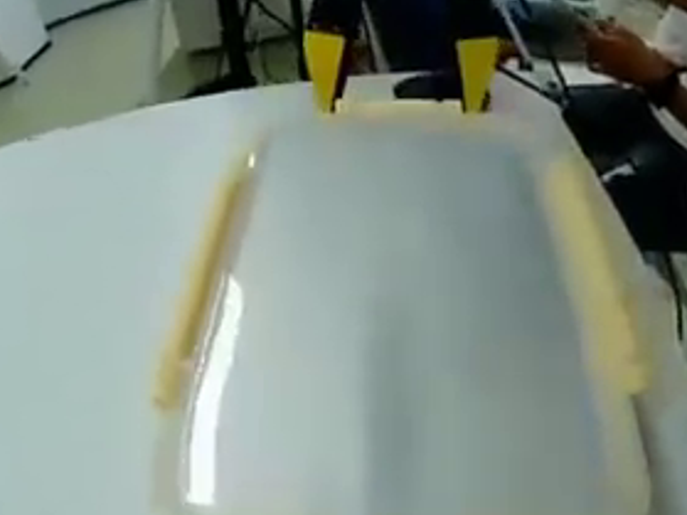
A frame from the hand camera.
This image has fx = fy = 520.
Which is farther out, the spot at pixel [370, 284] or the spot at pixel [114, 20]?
the spot at pixel [114, 20]
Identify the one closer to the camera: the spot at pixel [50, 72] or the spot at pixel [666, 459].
the spot at pixel [666, 459]
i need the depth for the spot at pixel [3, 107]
2.91 m
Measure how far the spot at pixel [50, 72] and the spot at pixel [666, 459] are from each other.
4.01 m
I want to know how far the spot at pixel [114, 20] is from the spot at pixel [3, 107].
1.35 m
